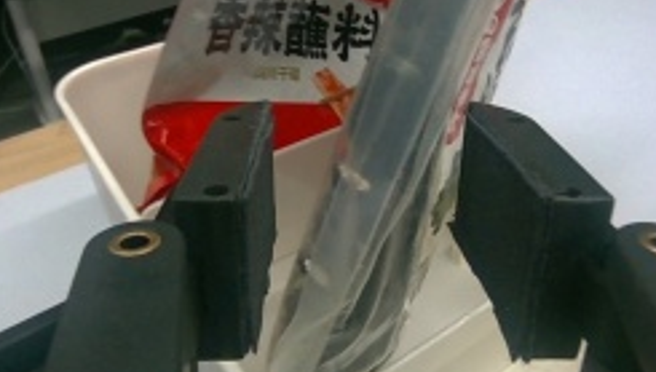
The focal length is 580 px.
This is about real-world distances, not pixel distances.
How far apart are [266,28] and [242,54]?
0.016 m

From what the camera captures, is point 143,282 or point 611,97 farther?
point 611,97

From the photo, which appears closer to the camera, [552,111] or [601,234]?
[601,234]

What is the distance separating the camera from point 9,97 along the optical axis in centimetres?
168.7

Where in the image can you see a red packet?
(301, 4)

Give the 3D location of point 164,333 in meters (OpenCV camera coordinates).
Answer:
(-0.017, 0.015, 0.060)

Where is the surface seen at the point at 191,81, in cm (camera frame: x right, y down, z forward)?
(-5.1, -3.9, 21.7)

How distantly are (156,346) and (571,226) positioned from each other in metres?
0.055

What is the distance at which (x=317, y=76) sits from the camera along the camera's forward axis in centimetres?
26.9

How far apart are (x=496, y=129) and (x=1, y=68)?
1857 mm

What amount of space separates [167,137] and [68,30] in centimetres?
154.4

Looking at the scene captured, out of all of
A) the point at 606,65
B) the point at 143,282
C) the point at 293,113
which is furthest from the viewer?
the point at 606,65

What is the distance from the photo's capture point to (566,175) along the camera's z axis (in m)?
0.083

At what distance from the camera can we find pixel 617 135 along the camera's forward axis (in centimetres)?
36.4

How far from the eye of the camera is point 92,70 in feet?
0.777

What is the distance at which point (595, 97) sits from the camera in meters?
0.404

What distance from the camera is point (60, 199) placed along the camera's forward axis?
1.068 feet

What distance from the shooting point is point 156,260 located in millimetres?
71
